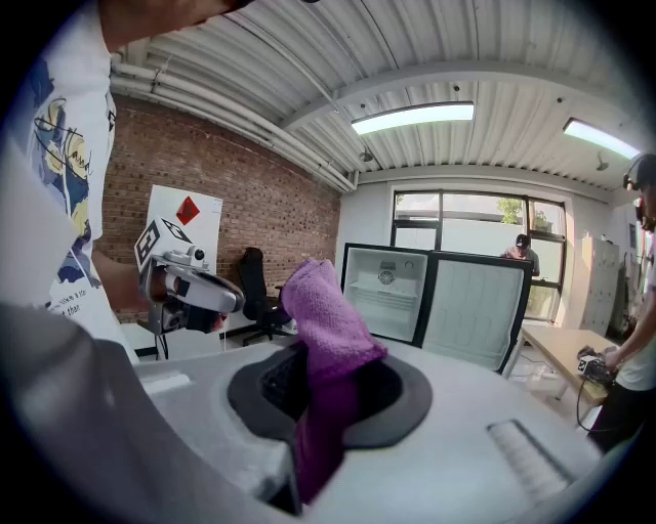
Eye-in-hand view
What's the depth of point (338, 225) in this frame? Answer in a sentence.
I'd say 10.9 ft.

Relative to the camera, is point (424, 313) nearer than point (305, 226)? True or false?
true

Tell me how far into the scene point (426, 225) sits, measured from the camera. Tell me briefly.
Roughly 8.3 ft from the viewpoint.

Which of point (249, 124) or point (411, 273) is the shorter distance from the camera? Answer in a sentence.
Point (411, 273) is nearer.

